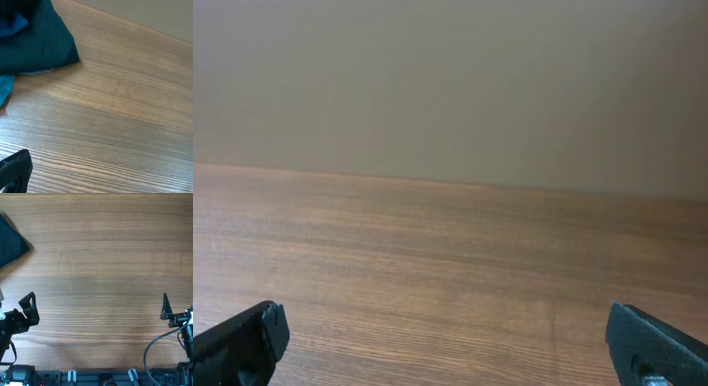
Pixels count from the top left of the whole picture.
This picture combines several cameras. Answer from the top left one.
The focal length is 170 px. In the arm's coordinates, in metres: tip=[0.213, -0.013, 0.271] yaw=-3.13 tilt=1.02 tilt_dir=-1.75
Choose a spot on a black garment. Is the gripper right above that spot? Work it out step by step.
Black garment: pixel (10, 43)
Going straight down, the gripper lands at: (72, 186)
Gap right in the picture ≈ -0.160 m
Gap up in the picture ≈ 0.239 m
Picture right, in the arm's axes = (cos(yaw), sin(yaw)) = (cos(-3.13), sin(-3.13)) = (-1.000, -0.012)
Picture up, in the arm's axes = (-sin(yaw), cos(yaw)) = (0.012, -1.000)
Move = gap right * picture right + gap up * picture up = -0.160 * (-1.000, -0.012) + 0.239 * (0.012, -1.000) = (0.163, -0.237) m
New position = tip + move = (0.213, -0.013) + (0.163, -0.237) = (0.376, -0.250) m
Length of the move = sqrt(0.163^2 + (-0.237)^2) = 0.288 m
Lined up (within 0.02 m)? 0.288 >= 0.02, so no
